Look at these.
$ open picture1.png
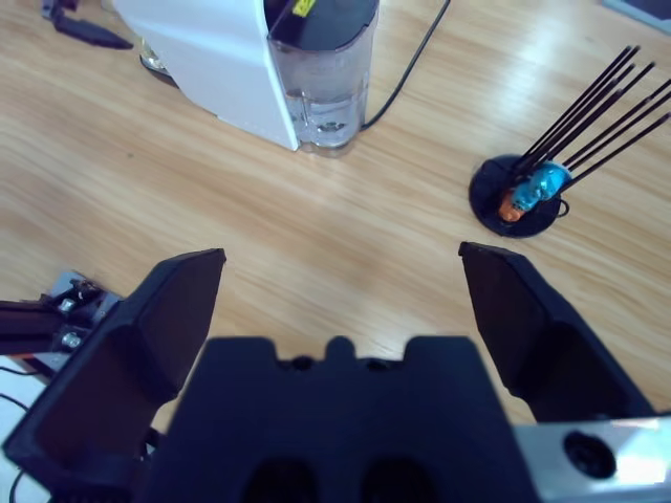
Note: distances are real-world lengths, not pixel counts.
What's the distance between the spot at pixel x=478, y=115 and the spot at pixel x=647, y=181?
About 9.2 inches
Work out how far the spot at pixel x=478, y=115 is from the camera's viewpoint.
About 16.6 inches
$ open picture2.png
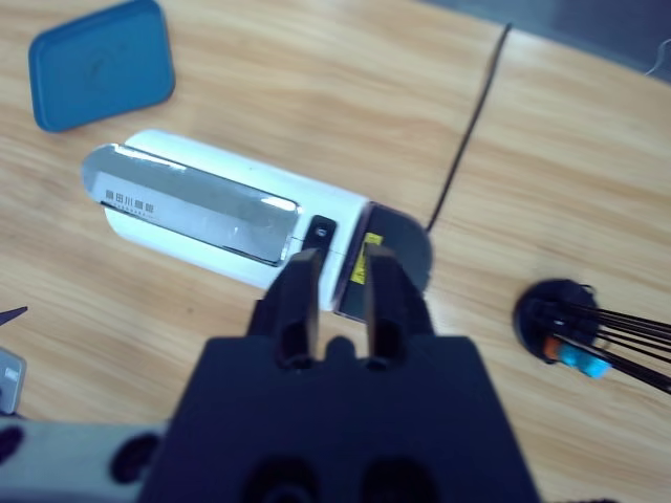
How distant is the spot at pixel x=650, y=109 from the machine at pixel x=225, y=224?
About 22.0 inches
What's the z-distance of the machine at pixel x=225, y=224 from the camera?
About 9.0 inches
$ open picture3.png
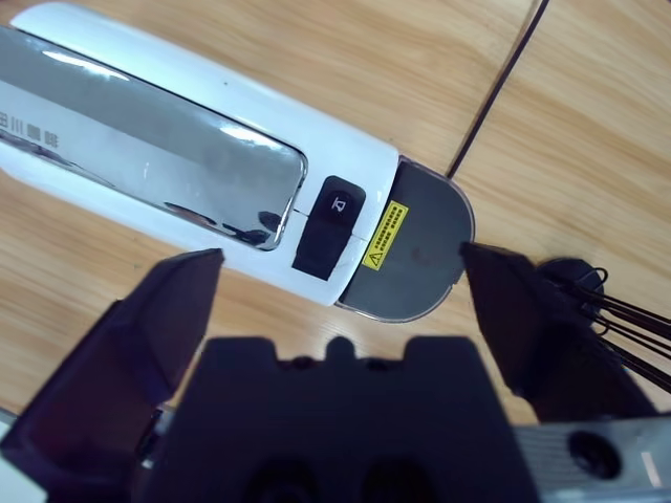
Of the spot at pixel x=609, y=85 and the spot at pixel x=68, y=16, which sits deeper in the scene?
The spot at pixel x=609, y=85
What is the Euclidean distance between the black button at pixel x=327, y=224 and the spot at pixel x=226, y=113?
About 2.6 inches
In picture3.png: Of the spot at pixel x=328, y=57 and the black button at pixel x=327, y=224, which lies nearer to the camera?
The black button at pixel x=327, y=224
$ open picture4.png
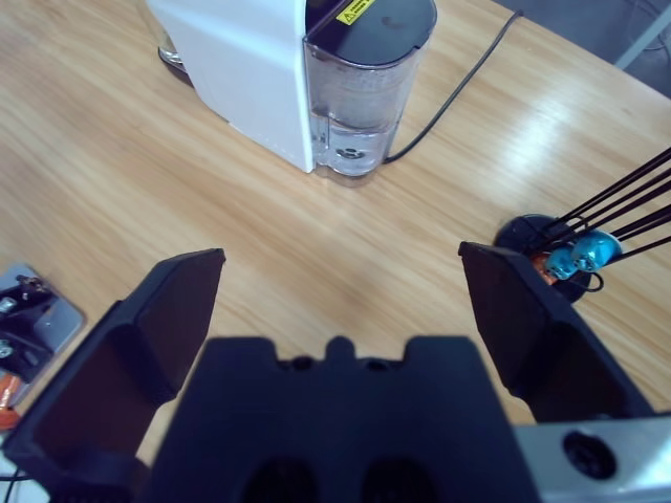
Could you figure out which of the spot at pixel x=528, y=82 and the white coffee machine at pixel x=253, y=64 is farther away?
The spot at pixel x=528, y=82
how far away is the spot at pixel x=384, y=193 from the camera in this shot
About 14.8 inches
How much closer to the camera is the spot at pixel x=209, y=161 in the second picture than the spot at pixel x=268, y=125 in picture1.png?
5.6 inches
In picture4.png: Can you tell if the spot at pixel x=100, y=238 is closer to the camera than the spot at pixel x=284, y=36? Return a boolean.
False
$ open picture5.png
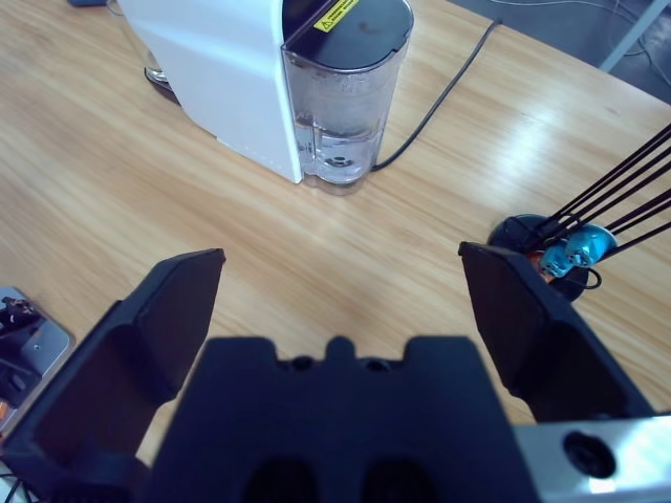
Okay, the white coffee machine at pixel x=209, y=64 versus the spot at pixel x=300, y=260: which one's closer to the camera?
The white coffee machine at pixel x=209, y=64
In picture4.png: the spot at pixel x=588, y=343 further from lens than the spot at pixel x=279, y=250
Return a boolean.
False
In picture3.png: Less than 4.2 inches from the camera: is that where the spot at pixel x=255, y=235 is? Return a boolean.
False
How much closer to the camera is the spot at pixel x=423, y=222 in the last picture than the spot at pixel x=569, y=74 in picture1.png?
2.4 inches
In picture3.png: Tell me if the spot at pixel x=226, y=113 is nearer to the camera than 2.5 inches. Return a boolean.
False
